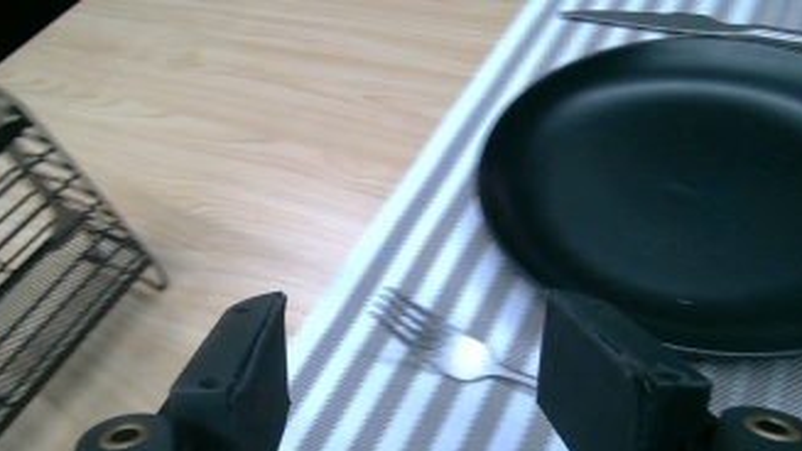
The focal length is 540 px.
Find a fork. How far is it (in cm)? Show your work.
Pixel: (442, 341)
Endpoints: (372, 302), (497, 379)
Apparent size = sqrt((497 - 372)^2 + (379 - 302)^2) = 147 px
Actual size: about 7.8 cm
Distance = focal length * actual size / apparent size = 540 * 7.8 / 147 = 28.7 cm
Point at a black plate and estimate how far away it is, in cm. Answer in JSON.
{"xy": [712, 185], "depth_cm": 27.3}
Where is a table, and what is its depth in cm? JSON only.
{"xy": [258, 99], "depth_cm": 41.5}
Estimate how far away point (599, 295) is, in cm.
24.9
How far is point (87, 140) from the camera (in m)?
0.43
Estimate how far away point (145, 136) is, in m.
0.42
